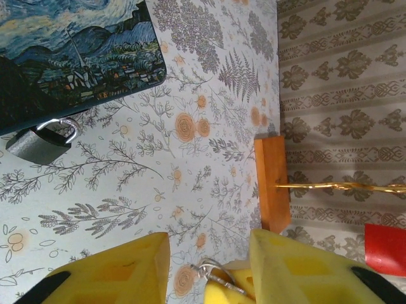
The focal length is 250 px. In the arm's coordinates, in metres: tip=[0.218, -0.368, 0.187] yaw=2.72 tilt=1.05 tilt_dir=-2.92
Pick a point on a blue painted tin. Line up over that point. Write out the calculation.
Blue painted tin: at (70, 57)
Going straight down, the gripper lands at: (34, 211)
Error right in the image ≈ -0.012 m (measured in the arm's xy plane; from this camera angle, the point appears right of the landing spot)
Error up in the image ≈ 0.098 m
Image right, in the arm's axes = (cos(yaw), sin(yaw)) = (cos(2.72), sin(2.72)) = (-0.912, 0.409)
Image up, in the arm's axes = (-sin(yaw), cos(yaw)) = (-0.409, -0.912)
Move = error right * image right + error up * image up = -0.012 * (-0.912, 0.409) + 0.098 * (-0.409, -0.912) = (-0.029, -0.094) m
Target = tip + move = (0.218, -0.368) + (-0.029, -0.094) = (0.189, -0.462) m
Length of the move = sqrt((-0.029)^2 + (-0.094)^2) = 0.098 m
Lined up before the move (within 0.02 m)? 0.098 >= 0.02, so no
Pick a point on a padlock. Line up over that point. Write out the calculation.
Padlock: at (40, 142)
Going straight down, the gripper lands at: (34, 211)
Error right in the image ≈ -0.009 m (measured in the arm's xy plane; from this camera angle, the point appears right of the landing spot)
Error up in the image ≈ 0.051 m
Image right, in the arm's axes = (cos(yaw), sin(yaw)) = (cos(2.72), sin(2.72)) = (-0.912, 0.409)
Image up, in the arm's axes = (-sin(yaw), cos(yaw)) = (-0.409, -0.912)
Move = error right * image right + error up * image up = -0.009 * (-0.912, 0.409) + 0.051 * (-0.409, -0.912) = (-0.013, -0.050) m
Target = tip + move = (0.218, -0.368) + (-0.013, -0.050) = (0.205, -0.418) m
Length of the move = sqrt((-0.013)^2 + (-0.050)^2) = 0.052 m
Lined up before the move (within 0.02 m)? 0.052 >= 0.02, so no
